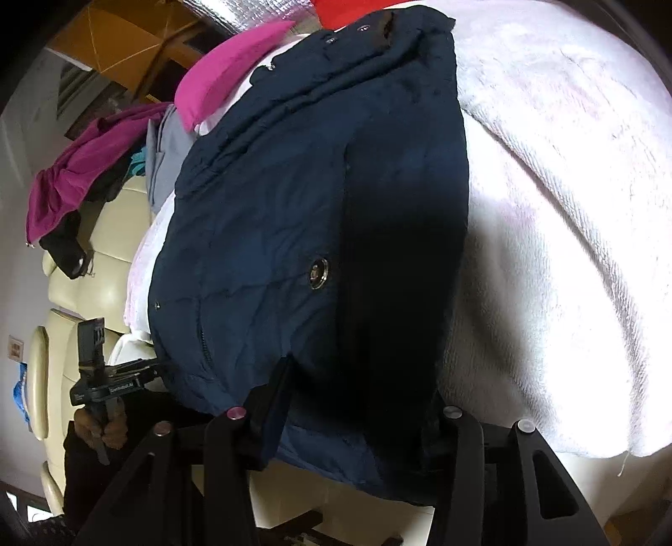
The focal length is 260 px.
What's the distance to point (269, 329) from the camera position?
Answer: Around 141 millimeters
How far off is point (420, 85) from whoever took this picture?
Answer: Around 116 millimeters
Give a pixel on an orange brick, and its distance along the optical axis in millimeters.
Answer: The camera can't see the orange brick from here.
